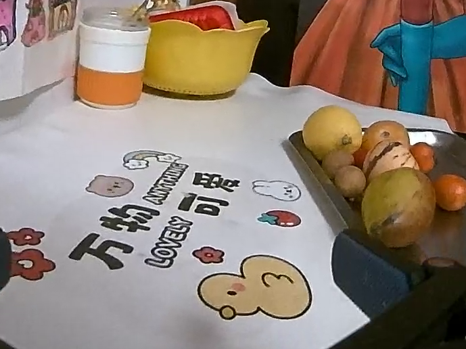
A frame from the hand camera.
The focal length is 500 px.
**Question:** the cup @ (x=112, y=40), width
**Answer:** 7.7 cm.

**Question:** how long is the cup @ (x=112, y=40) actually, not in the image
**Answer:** 11.8 cm.

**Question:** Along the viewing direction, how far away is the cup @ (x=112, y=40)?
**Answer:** 55.0 cm.

